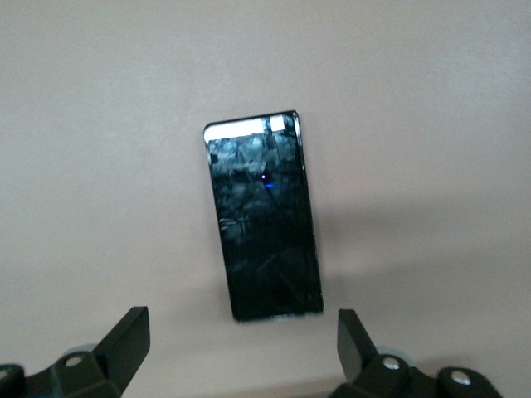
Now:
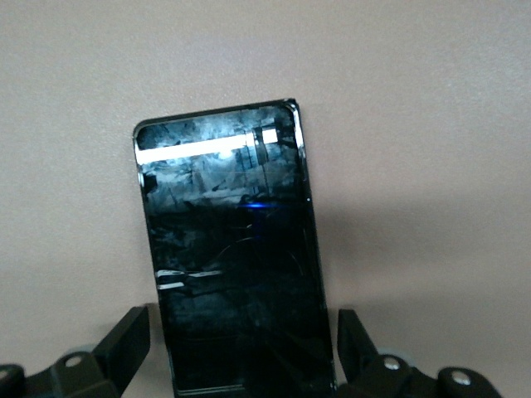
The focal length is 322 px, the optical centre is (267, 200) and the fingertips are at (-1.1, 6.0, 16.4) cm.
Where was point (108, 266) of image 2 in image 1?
[187, 208]
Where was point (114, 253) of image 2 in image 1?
[191, 199]
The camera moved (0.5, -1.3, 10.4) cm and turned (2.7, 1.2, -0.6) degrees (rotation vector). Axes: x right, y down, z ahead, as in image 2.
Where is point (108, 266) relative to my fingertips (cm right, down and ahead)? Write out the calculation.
In image 1: (187, 208)
Lens distortion: small
With the camera's turn undone = (187, 208) rotated by (-2.7, -1.2, 0.6) degrees = (179, 222)
Shift in x = 179 - 108 = 71 px
Pixels from centre = 179 - 267 = -88 px
Depth = (focal length * move right - pixels from centre * move ahead) / shift = (322 * 0.5 - (-88) * 10.4) / 71 = (161 - (-915.2)) / 71 = 1076.2 / 71 = 15.2 cm
Right of the camera = (x - centre x) * depth / focal length = (108 - 267) * 15.2 / 322 = -7.5 cm
Down from the camera = (y - centre y) * depth / focal length = (266 - 200) * 15.2 / 322 = 3.1 cm
From the fingertips = (right, down, depth) - fingertips = (-7.5, 3.1, 15.2) - (-1.1, 6.0, 16.4) = (-6.4, -2.9, -1.2) cm
Between the fingers? no
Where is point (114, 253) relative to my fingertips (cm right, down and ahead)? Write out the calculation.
In image 1: (191, 199)
Lens distortion: small
With the camera's turn undone = (191, 199) rotated by (-2.7, -1.2, 0.6) degrees = (184, 213)
Shift in x = 184 - 114 = 70 px
Pixels from centre = 184 - 267 = -83 px
Depth = (focal length * move right - pixels from centre * move ahead) / shift = (322 * 0.5 - (-83) * 10.4) / 70 = (161 - (-863.2)) / 70 = 1024.2 / 70 = 14.6 cm
Right of the camera = (x - centre x) * depth / focal length = (114 - 267) * 14.6 / 322 = -6.9 cm
Down from the camera = (y - centre y) * depth / focal length = (253 - 200) * 14.6 / 322 = 2.4 cm
From the fingertips = (right, down, depth) - fingertips = (-6.9, 2.4, 14.6) - (-1.1, 6.0, 16.4) = (-5.8, -3.6, -1.8) cm
Between the fingers? no
